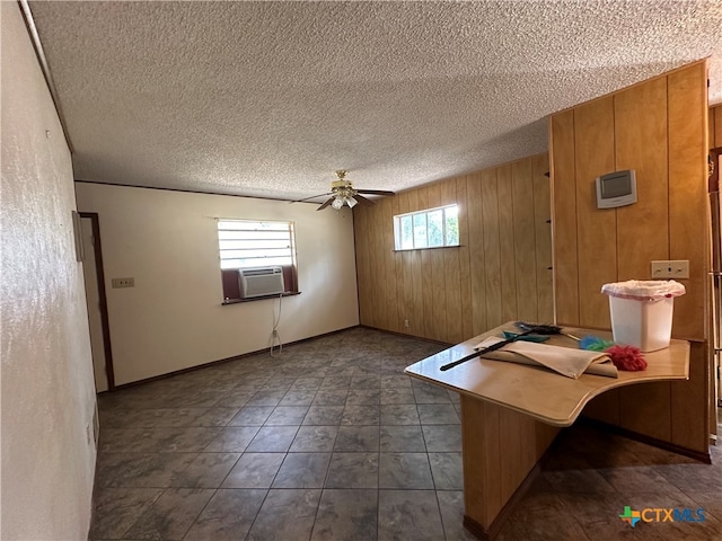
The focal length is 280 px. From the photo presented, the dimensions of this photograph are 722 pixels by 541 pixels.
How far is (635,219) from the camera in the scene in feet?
5.98

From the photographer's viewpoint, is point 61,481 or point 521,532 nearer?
point 61,481

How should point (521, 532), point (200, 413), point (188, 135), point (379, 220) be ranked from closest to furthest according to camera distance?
point (521, 532) → point (188, 135) → point (200, 413) → point (379, 220)

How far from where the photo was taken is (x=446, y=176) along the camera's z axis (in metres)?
3.67

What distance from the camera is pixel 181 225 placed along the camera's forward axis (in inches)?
141

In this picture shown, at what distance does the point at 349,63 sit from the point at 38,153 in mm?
1430

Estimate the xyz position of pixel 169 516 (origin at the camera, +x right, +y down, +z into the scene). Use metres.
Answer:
(-1.03, 1.33, 1.53)

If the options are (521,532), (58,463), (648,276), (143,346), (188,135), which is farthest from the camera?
(143,346)

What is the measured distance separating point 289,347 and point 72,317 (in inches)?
117

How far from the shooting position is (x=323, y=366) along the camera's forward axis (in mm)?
3594

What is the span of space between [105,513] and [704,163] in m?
3.87

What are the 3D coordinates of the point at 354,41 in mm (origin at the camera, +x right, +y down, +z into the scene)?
(-28, -1037, 1282)

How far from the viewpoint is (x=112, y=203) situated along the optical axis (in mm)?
3141

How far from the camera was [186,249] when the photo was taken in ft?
11.9

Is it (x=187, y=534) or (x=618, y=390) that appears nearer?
(x=187, y=534)

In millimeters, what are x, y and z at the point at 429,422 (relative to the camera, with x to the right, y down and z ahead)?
(545, 1211, 2266)

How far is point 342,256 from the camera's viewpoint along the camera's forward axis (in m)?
5.24

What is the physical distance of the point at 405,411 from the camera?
243cm

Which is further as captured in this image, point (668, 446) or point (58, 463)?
point (668, 446)

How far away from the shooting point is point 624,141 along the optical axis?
71.9 inches

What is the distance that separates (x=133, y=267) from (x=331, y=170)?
2.53 m

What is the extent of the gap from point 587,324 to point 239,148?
3.02 m

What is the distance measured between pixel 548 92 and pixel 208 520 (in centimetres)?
318
